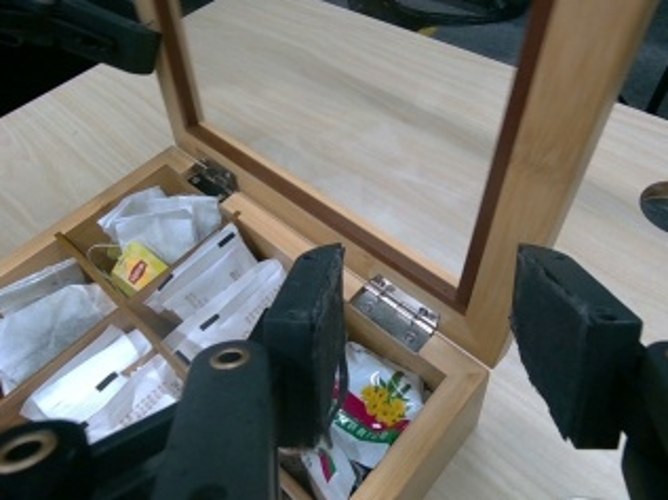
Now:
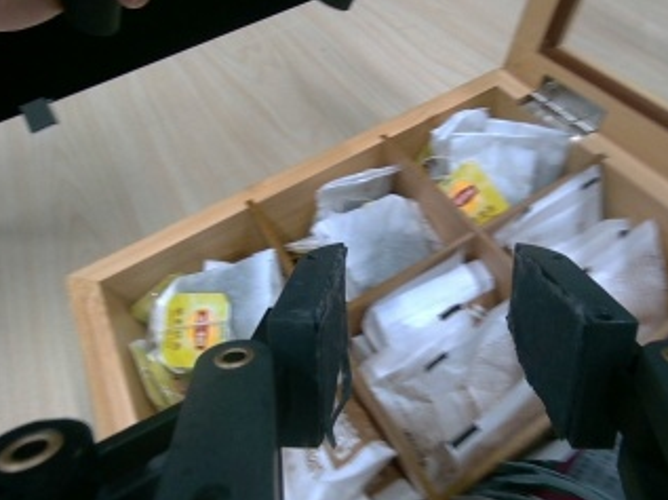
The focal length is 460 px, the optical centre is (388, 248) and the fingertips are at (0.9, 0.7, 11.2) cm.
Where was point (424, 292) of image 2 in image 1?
[84, 370]
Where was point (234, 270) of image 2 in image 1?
out of view
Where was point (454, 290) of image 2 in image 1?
[114, 360]
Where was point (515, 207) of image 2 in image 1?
[161, 275]
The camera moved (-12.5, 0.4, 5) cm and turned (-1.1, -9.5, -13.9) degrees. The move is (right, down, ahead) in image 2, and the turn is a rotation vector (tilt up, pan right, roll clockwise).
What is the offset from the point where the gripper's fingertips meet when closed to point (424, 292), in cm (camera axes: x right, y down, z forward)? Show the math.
In image 1: (84, 370)
Lens distortion: small
Without the rotation = (84, 370) rotated by (1.1, 9.5, 13.9) degrees = (167, 289)
Disparity in x = 167 - 424 = -257 px
Pixels from centre = 167 - 388 = -221 px
Depth = (focal length * move right - pixels from centre * move ahead) / disparity = (460 * (-12.5) - (-221) * 5) / (-257) = (-5750 - (-1105)) / (-257) = -4645 / (-257) = 18.1 cm
Right of the camera = (x - centre x) * depth / focal length = (424 - 388) * 18.1 / 460 = 1.4 cm
Down from the camera = (y - centre y) * depth / focal length = (292 - 248) * 18.1 / 460 = 1.7 cm
Offset = (right, down, depth) - fingertips = (1.4, 1.7, 18.1) - (0.9, 0.7, 11.2) = (0.5, 1.0, 6.9) cm
Between the fingers? no
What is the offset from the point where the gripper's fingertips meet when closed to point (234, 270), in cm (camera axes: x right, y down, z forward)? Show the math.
In image 1: out of view, so can't triangulate
Depth by eye ≈ 18.2 cm
Right of the camera = (x - centre x) * depth / focal length = (234 - 388) * 18.2 / 460 = -6.1 cm
Down from the camera = (y - centre y) * depth / focal length = (270 - 248) * 18.2 / 460 = 0.9 cm
Offset = (right, down, depth) - fingertips = (-6.1, 0.9, 18.2) - (0.9, 0.7, 11.2) = (-7.0, 0.2, 7.0) cm
Between the fingers? no
